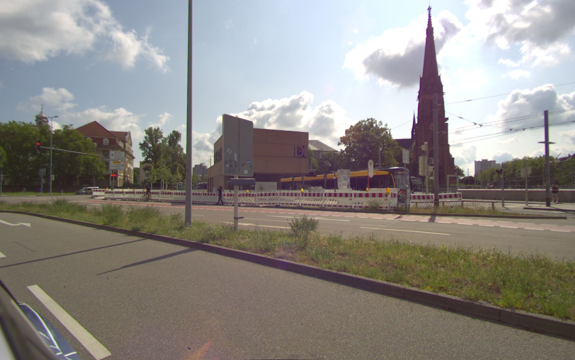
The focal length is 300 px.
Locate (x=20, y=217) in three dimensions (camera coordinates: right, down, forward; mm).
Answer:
(-13717, 1944, 15630)

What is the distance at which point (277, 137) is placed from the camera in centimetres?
3302

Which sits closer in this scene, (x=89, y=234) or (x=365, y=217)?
(x=89, y=234)

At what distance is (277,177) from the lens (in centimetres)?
3702

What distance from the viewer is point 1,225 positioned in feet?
40.7

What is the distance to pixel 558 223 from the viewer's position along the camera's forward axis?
11995 millimetres

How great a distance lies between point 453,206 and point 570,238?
36.7 ft

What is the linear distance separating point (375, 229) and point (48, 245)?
9671mm

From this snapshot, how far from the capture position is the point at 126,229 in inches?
371

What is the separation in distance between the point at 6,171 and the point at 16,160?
3.50 m

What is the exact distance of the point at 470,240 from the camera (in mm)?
8281

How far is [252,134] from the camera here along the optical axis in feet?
28.9

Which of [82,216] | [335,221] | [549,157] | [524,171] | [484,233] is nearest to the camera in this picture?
[484,233]

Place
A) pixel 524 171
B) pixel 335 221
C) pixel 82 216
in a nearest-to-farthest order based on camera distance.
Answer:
1. pixel 335 221
2. pixel 82 216
3. pixel 524 171

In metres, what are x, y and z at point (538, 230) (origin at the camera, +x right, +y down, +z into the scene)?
(8.53, 1.67, 10.00)

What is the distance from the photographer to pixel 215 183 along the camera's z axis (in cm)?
4097

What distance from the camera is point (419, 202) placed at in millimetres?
17976

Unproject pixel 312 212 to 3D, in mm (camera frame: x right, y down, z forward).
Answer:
(1776, 1933, 17878)

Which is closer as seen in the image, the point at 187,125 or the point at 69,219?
the point at 187,125

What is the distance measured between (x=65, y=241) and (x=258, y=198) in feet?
52.0

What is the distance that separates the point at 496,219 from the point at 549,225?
2301 millimetres

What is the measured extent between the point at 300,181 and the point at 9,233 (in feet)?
123

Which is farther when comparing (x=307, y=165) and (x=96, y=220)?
(x=307, y=165)
